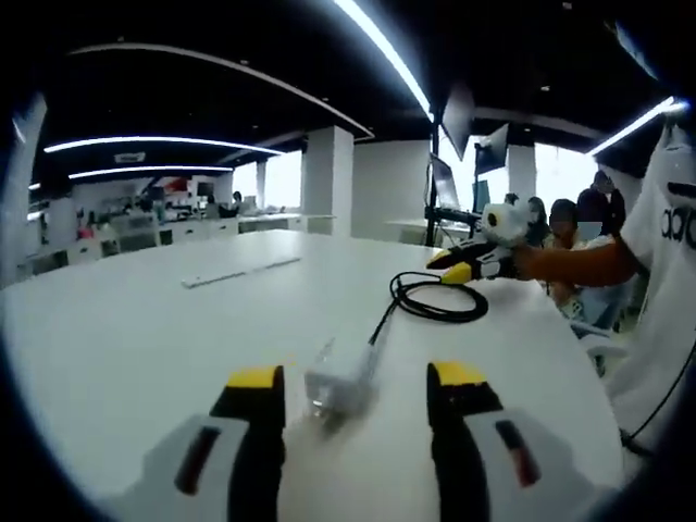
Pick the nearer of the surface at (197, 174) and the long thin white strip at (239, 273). long thin white strip at (239, 273)
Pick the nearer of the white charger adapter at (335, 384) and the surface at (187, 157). white charger adapter at (335, 384)
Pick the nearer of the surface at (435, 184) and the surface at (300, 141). surface at (435, 184)
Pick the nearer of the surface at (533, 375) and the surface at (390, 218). surface at (533, 375)
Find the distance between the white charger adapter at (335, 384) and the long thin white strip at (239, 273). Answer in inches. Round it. 15
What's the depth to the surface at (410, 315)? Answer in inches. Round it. 11
